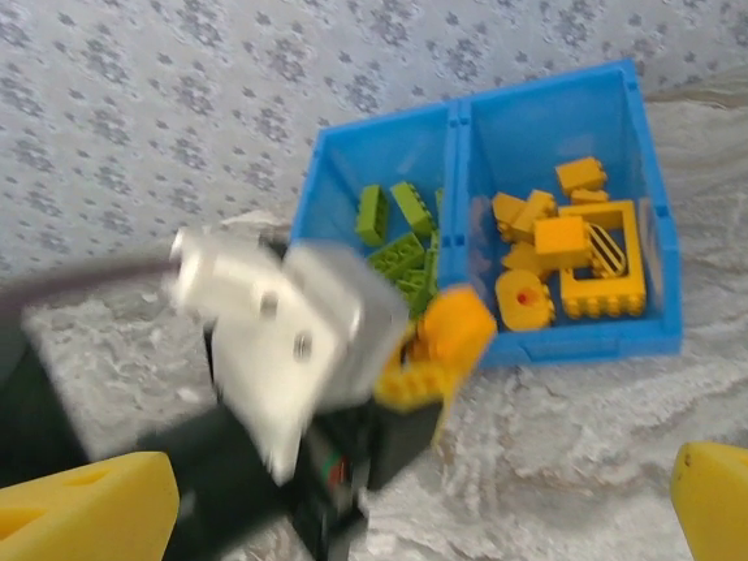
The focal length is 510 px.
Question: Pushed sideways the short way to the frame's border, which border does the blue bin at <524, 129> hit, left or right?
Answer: Right.

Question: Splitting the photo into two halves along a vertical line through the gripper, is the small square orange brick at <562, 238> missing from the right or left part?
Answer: Left.

